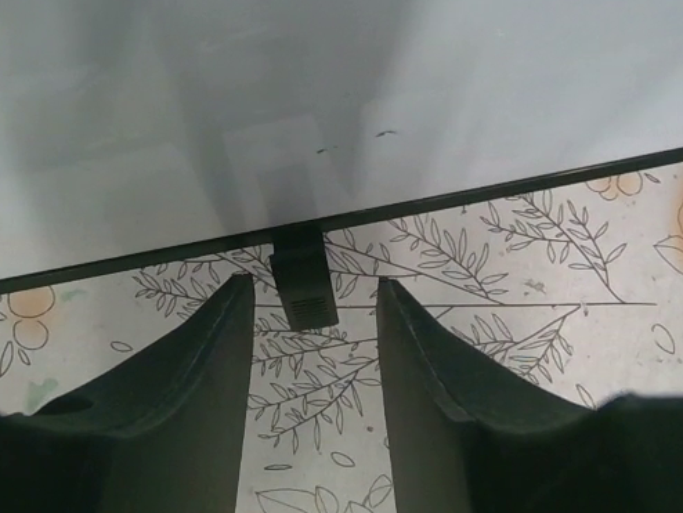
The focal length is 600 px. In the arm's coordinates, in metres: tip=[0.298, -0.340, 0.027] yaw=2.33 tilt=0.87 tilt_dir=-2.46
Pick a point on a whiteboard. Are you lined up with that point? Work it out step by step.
Whiteboard: at (80, 69)
Where the gripper would land, going straight down: (317, 292)
Error right in the picture ≈ -0.041 m
Error up in the picture ≈ 0.042 m
Picture right, in the arm's axes = (cos(yaw), sin(yaw)) = (cos(2.33), sin(2.33)) = (-0.688, 0.725)
Picture up, in the arm's axes = (-sin(yaw), cos(yaw)) = (-0.725, -0.688)
Move = error right · picture right + error up · picture up = -0.041 · (-0.688, 0.725) + 0.042 · (-0.725, -0.688) = (-0.002, -0.059) m
Target = tip + move = (0.298, -0.340) + (-0.002, -0.059) = (0.296, -0.399) m
Distance to move = √((-0.002)² + (-0.059)²) = 0.059 m
Lined up (within 0.02 m)? 0.059 ≥ 0.02, so no
